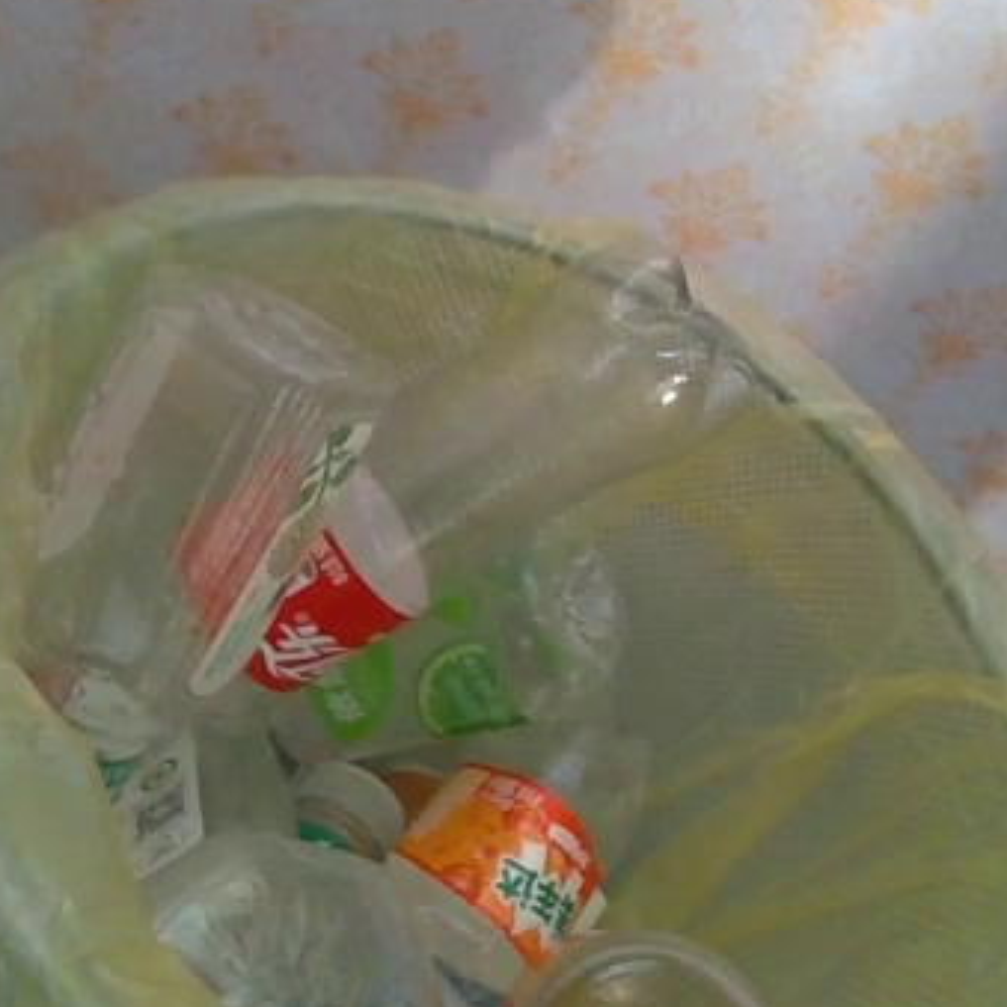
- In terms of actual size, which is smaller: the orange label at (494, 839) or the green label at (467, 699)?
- the green label
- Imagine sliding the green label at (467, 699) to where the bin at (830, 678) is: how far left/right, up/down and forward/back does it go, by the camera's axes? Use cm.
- right by 10.4 cm, up by 1.6 cm, back by 3.3 cm
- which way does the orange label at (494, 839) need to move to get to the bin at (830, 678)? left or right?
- right
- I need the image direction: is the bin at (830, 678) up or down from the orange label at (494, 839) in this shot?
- up
